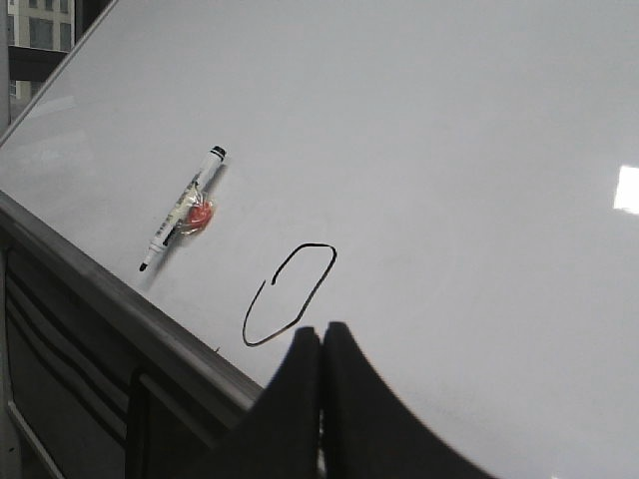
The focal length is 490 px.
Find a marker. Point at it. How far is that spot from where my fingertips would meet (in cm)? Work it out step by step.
Where the fingertips would meet: at (326, 361), depth ~ 11.7 cm
Marker: at (216, 155), depth ~ 47.3 cm
Forward = object depth - fingertip depth = 47.3 - 11.7 = 35.6 cm
Right of the fingertips ~ -10.4 cm
Down from the fingertips ~ -10.3 cm
Straight-line distance = sqrt(forward**2 + right**2 + down**2) = sqrt(35.6**2 + (-10.4)**2 + (-10.3)**2) = 38.5 cm
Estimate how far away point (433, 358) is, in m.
0.313
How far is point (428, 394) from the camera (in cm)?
30.5
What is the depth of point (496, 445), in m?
0.276
